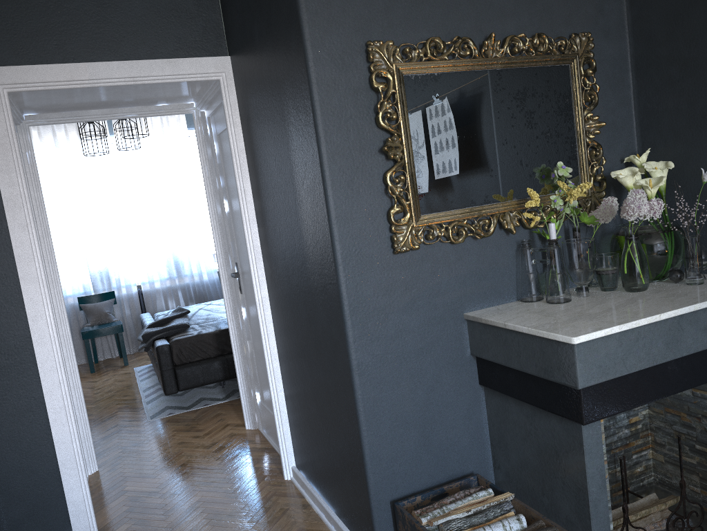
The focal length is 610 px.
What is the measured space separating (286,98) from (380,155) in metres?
0.47

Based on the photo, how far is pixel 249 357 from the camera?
4.15 meters

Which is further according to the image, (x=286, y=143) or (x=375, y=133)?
(x=286, y=143)

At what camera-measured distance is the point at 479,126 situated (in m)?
2.39

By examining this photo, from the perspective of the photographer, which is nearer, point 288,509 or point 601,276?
point 601,276

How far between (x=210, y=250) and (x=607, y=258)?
19.4ft

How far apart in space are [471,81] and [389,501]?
5.41ft

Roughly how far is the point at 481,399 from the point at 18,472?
85.9 inches

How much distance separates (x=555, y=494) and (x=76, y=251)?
6326mm

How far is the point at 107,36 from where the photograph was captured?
292 cm

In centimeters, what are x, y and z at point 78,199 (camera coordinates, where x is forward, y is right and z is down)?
(701, -315, -87)

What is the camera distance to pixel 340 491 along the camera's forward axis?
106 inches

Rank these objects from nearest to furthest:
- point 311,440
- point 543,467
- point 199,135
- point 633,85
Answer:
1. point 543,467
2. point 633,85
3. point 311,440
4. point 199,135

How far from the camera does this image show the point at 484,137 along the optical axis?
2.40 m

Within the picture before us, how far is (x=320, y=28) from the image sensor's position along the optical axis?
214 cm

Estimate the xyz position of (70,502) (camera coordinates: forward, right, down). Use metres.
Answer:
(2.95, -1.37, 1.10)

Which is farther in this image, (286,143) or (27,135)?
(27,135)

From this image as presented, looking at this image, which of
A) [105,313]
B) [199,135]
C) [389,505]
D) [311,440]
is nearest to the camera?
[389,505]

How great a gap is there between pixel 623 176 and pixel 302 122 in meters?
1.31

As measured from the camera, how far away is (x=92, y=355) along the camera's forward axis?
721 centimetres

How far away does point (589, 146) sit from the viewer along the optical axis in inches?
102

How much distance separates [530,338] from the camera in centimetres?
209

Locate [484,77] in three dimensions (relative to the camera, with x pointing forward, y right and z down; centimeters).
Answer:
(239, 51, -77)
